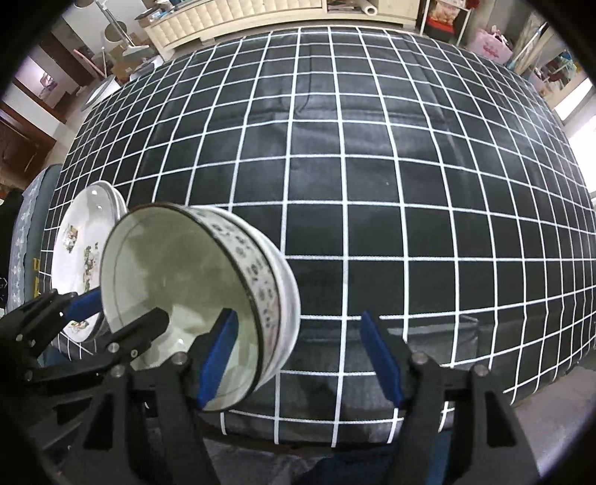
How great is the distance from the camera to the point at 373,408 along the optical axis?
154 millimetres

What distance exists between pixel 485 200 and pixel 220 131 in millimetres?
300

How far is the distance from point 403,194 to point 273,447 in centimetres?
26.3

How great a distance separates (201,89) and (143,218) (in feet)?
0.916

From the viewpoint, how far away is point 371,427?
150mm

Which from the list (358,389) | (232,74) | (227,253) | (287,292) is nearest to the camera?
(227,253)

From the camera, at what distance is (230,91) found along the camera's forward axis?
23.7 cm

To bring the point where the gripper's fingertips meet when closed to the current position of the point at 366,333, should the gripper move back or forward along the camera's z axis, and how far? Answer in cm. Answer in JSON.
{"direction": "back", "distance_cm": 2.8}

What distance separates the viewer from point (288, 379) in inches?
6.63

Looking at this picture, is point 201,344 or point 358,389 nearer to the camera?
point 201,344

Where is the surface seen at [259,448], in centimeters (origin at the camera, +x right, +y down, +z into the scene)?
(-3.7, 18.4, 15.5)

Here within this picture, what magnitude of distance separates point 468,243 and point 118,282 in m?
0.277

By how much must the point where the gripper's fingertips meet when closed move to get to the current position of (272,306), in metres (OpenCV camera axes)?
(-0.012, -0.014, -0.037)

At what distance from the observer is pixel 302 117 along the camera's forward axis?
0.699 ft

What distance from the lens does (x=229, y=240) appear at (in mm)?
81

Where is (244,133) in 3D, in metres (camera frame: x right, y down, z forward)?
(-0.058, -0.130, 0.218)

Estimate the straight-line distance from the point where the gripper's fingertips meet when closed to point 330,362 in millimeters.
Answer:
69

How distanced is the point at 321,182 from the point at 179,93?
0.928 feet

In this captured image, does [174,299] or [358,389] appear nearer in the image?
[174,299]

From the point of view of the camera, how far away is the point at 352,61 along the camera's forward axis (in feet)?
0.743

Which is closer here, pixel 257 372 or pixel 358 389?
pixel 257 372

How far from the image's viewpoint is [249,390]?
0.084m

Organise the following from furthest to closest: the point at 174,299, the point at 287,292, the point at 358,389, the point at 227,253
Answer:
the point at 358,389 → the point at 174,299 → the point at 287,292 → the point at 227,253

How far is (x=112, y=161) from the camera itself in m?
0.249

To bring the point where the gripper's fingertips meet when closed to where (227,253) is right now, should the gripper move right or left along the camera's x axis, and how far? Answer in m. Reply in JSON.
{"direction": "left", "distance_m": 0.026}

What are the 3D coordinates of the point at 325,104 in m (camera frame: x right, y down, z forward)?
(0.030, -0.166, 0.214)

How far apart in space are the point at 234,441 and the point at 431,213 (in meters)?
0.286
